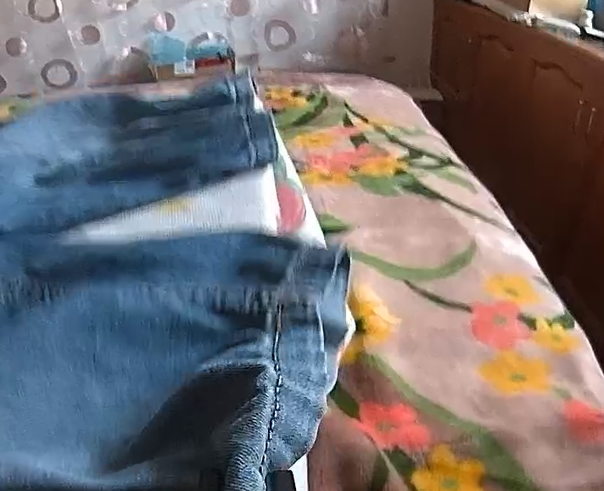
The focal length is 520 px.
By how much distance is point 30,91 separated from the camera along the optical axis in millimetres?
1916

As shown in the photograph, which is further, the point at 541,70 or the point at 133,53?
the point at 133,53

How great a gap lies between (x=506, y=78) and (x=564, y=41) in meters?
0.319

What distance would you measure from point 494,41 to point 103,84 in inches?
56.44

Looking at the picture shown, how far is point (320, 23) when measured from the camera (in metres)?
1.924

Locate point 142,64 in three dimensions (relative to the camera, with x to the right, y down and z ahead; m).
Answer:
(-0.594, -0.734, 1.949)

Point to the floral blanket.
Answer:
(462,387)

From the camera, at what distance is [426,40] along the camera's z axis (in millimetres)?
1990

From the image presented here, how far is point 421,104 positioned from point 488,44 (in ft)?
1.408

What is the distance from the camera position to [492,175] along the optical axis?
1642mm

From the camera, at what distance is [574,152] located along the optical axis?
120.5 cm

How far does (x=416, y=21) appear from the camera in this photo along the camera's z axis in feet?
6.390

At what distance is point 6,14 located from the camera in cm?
173.6

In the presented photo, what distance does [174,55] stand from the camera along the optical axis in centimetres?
185.5

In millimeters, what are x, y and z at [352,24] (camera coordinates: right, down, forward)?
(209, -866, 1933)

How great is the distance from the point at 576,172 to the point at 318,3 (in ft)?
3.796
